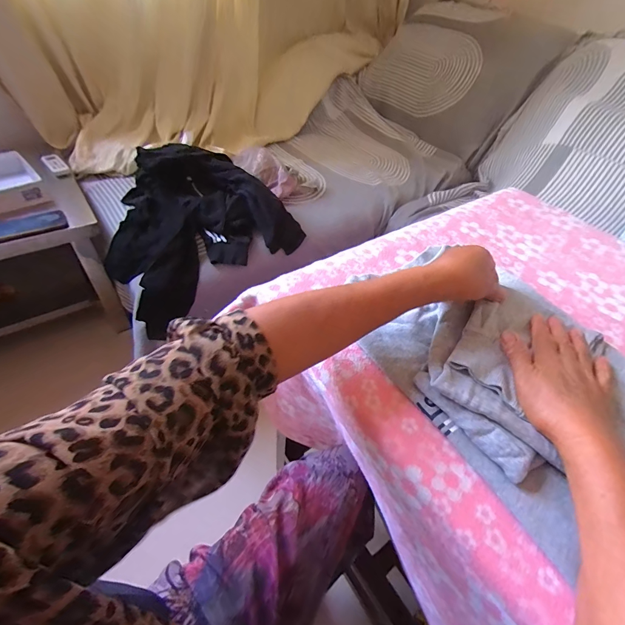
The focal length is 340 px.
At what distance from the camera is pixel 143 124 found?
1297 millimetres

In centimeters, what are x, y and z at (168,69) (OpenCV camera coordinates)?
(-54.6, -92.5, 129.1)

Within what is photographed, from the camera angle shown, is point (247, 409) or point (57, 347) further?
point (57, 347)

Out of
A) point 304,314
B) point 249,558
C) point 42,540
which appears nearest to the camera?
point 42,540

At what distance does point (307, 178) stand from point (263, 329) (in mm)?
1003

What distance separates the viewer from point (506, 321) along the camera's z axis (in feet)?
1.301

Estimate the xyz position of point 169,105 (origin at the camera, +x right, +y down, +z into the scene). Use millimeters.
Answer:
(-549, -796, 1304)

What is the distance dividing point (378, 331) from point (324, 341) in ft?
0.342

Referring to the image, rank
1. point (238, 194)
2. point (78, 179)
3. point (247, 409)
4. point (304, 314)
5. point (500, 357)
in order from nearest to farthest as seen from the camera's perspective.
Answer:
point (247, 409) < point (304, 314) < point (500, 357) < point (238, 194) < point (78, 179)

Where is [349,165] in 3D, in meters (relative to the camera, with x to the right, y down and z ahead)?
(0.151, -0.595, 1.372)

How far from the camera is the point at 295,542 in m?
0.447

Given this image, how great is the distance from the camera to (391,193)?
4.038 feet

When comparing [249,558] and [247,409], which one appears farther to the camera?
[249,558]

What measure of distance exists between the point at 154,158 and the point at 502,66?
4.869 feet

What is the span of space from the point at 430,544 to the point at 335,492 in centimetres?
19.3

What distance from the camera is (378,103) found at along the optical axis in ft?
5.501

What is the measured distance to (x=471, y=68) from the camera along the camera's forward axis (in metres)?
1.483

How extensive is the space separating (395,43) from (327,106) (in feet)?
1.677

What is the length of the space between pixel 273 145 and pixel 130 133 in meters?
0.547

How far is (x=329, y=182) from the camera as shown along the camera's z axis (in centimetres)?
122.3

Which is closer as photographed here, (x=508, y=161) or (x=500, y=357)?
(x=500, y=357)

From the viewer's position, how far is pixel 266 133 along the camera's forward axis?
1.452 metres

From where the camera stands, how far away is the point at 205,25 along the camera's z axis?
124.9 centimetres
